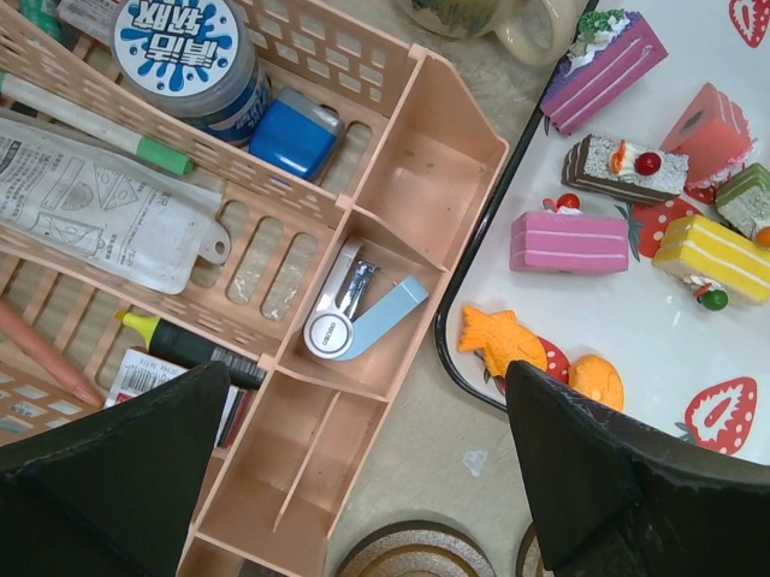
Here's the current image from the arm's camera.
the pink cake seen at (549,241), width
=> 3.4 centimeters
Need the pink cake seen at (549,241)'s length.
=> 7.0 centimeters
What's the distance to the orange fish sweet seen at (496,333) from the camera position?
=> 28.6 centimeters
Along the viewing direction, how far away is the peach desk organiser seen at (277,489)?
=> 27.6 centimeters
